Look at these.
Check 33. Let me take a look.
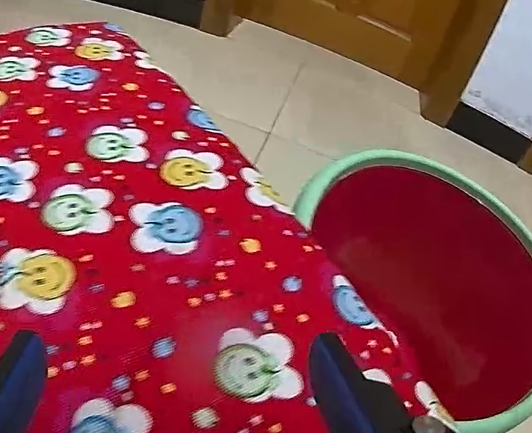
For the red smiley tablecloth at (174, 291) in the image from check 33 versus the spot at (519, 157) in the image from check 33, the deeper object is the spot at (519, 157) in the image from check 33.
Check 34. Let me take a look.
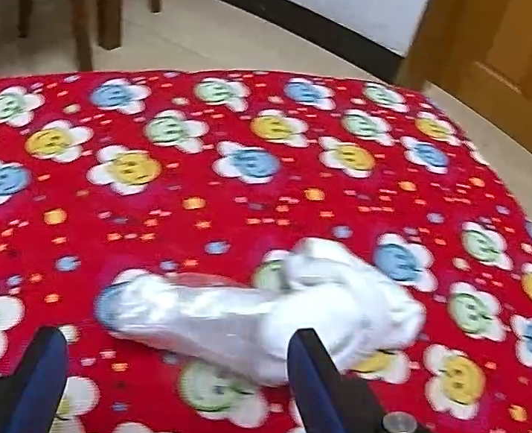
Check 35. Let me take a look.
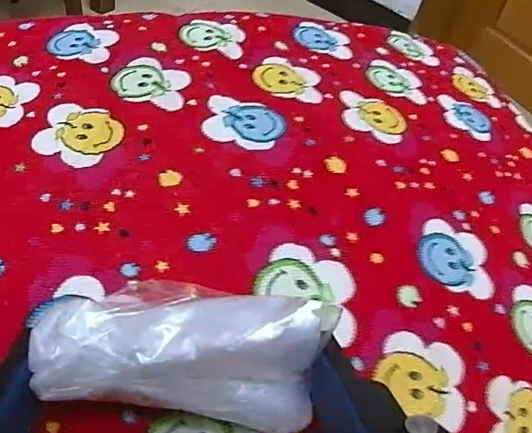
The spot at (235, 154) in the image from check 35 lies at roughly 0.2 metres from the camera.
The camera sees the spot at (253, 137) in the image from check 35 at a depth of 0.2 metres.
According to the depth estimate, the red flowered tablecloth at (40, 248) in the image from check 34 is 0.2 metres from the camera.
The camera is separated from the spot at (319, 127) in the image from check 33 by 1.4 metres.
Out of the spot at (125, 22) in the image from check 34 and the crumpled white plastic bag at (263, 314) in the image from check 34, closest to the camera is the crumpled white plastic bag at (263, 314) in the image from check 34.
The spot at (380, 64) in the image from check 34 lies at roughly 1.6 metres from the camera.
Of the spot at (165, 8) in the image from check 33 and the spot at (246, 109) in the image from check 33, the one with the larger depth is the spot at (165, 8) in the image from check 33.
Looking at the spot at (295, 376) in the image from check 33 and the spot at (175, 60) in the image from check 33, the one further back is the spot at (175, 60) in the image from check 33.
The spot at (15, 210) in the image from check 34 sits 0.2 metres from the camera.
